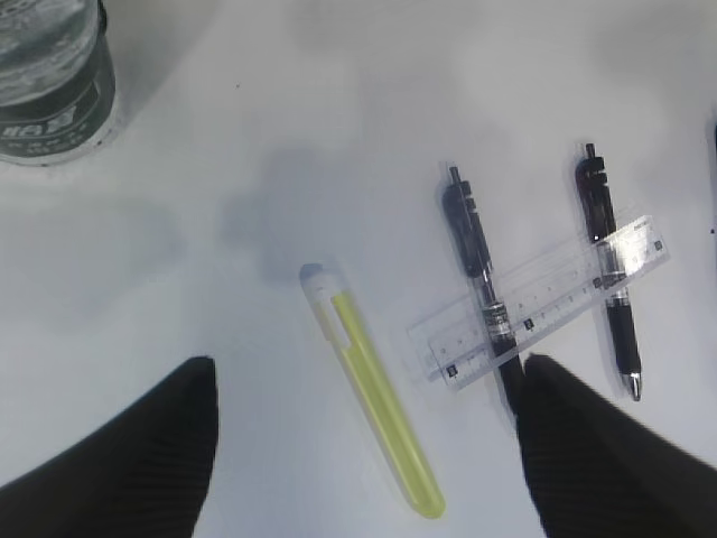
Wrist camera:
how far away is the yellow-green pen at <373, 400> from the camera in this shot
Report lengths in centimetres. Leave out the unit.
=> 25.8
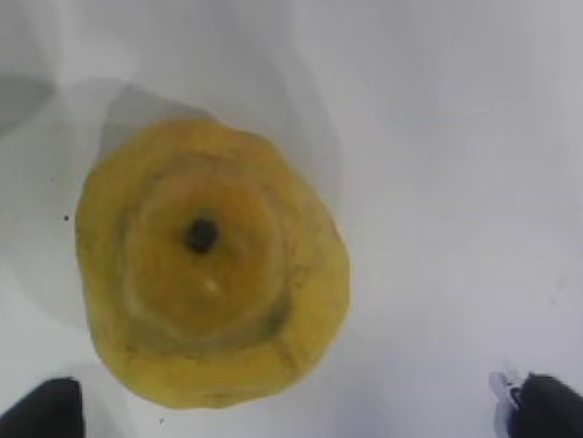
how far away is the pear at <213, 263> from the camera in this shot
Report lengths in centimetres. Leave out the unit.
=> 13.5
